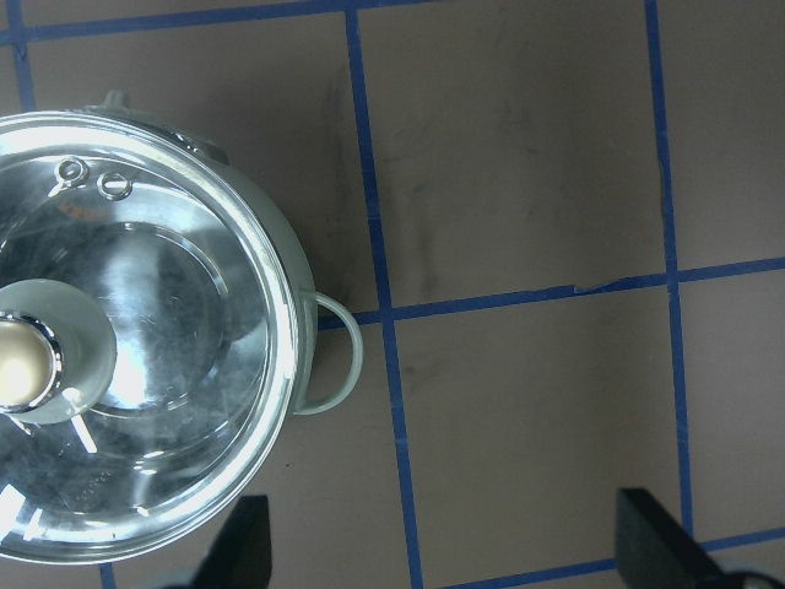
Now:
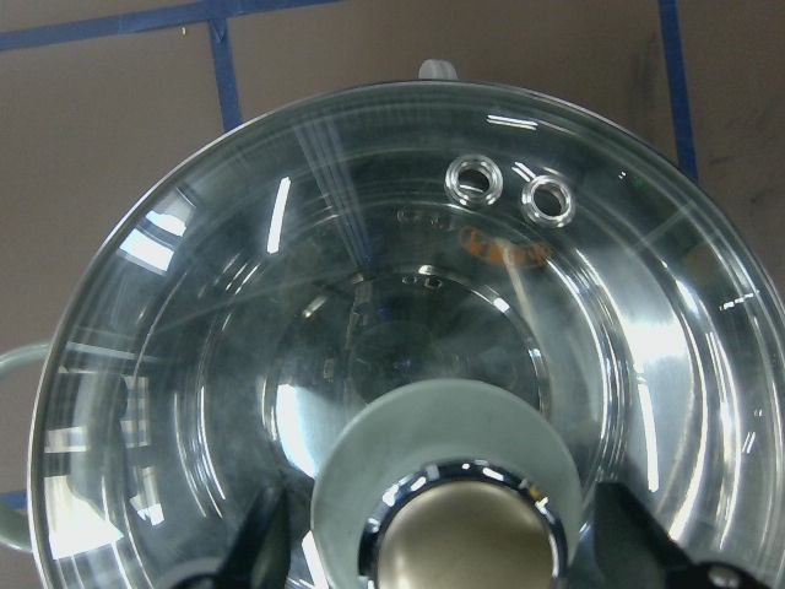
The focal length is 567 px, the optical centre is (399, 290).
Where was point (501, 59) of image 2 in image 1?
[229, 80]
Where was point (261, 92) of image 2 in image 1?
[52, 97]
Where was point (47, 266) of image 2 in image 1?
out of view
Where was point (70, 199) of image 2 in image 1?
out of view
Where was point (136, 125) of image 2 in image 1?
out of view
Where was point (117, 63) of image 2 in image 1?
out of view
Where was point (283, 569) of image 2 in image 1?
on the gripper
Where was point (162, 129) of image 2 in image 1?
out of view
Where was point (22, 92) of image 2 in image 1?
out of view
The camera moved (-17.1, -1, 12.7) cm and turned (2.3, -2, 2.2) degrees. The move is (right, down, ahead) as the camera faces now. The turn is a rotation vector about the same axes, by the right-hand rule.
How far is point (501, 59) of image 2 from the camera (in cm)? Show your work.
Match in image 1: (229, 80)
Lens distortion: small
With the camera's turn undone = (229, 80) rotated by (-2.3, 2, -2.2) degrees = (245, 114)
Shift in x = 245 - 501 = -256 px
Pixels from centre = 245 - 399 = -154 px
Depth = (focal length * move right - pixels from centre * move ahead) / shift = (567 * (-17.1) - (-154) * 12.7) / (-256) = (-9695.7 - (-1955.8)) / (-256) = -7739.9 / (-256) = 30.2 cm
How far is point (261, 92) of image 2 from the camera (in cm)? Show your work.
Match in image 1: (52, 97)
Lens distortion: small
With the camera's turn undone = (52, 97) rotated by (-2.3, 2, -2.2) degrees = (76, 138)
Shift in x = 76 - 261 = -185 px
Pixels from centre = 76 - 399 = -323 px
Depth = (focal length * move right - pixels from centre * move ahead) / shift = (567 * (-17.1) - (-323) * 12.7) / (-185) = (-9695.7 - (-4102.1)) / (-185) = -5593.6 / (-185) = 30.2 cm
